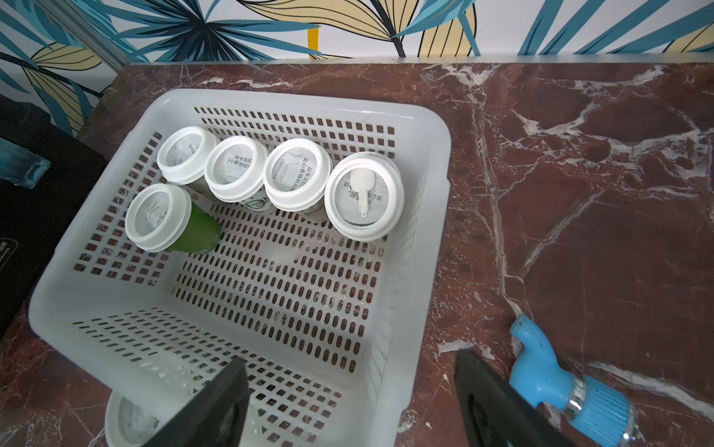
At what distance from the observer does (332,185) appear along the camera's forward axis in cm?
22.9

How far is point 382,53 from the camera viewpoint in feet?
1.348

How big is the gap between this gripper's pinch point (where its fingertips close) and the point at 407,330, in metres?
0.072

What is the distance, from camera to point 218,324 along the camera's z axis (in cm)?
29.1

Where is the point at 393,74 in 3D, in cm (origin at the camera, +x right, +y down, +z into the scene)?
(6.4, -20.2, 37.4)

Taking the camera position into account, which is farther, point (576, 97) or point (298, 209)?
point (576, 97)

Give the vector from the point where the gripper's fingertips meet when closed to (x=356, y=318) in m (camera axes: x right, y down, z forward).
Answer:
(0.005, 0.045, 0.167)

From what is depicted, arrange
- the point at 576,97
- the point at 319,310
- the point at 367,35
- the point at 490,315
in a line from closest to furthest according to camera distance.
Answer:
the point at 490,315, the point at 319,310, the point at 576,97, the point at 367,35

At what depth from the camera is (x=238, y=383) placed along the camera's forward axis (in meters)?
0.086

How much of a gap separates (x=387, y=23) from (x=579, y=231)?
0.352 metres

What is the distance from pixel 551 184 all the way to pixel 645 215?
0.260ft

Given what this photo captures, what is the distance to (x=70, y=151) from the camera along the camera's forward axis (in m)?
0.401

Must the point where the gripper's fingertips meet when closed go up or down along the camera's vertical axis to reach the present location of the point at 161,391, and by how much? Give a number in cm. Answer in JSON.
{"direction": "down", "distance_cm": 6.5}

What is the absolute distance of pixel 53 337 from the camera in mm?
215

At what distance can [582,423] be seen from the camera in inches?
7.09

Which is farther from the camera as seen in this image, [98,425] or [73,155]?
[73,155]

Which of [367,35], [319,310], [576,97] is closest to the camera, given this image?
[319,310]

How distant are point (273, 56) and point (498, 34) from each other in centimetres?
37.5

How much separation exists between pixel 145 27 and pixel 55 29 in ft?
0.633

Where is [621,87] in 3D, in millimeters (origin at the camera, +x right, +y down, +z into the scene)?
(313, -142, 289)

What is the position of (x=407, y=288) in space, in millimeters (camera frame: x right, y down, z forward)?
(37, 43, 166)

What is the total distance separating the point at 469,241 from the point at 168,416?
0.949ft

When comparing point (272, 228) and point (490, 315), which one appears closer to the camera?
point (490, 315)

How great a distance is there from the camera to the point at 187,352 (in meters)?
0.234

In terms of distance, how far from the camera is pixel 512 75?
328 mm

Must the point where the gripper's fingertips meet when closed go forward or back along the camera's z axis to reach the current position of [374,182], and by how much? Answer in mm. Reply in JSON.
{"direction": "forward", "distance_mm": 132}

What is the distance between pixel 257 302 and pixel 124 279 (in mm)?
158
